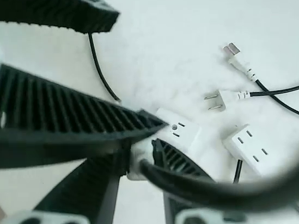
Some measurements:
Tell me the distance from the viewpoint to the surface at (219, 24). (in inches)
About 12.2 in from the camera.
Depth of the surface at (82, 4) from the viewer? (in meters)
Maybe 0.089 m.
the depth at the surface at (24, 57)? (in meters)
The depth is 0.274 m.
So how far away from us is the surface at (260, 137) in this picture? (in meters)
About 0.256 m.
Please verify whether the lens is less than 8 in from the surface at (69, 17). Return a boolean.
True
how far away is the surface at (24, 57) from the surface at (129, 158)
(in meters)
I get 0.214 m.
